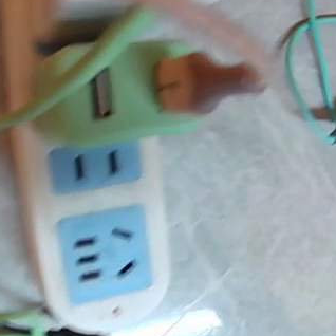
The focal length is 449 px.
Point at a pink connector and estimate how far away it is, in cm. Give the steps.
Pixel: (204, 78)
Opposite edges: (206, 55), (206, 113)
Size in the image = 113 - 55 = 58 px
Physical size ≈ 1.4 cm
Distance from the camera = focal length * physical size / size in the image = 449 * 1.4 / 58 = 10.8 cm
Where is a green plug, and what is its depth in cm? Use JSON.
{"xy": [109, 93], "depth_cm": 11.4}
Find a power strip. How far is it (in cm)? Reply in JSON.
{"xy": [104, 262], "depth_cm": 16.1}
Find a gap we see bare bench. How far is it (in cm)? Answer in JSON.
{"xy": [315, 257], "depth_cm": 23.8}
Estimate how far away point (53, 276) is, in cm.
15.5
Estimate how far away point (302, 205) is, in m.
0.231
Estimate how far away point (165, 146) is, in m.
0.198
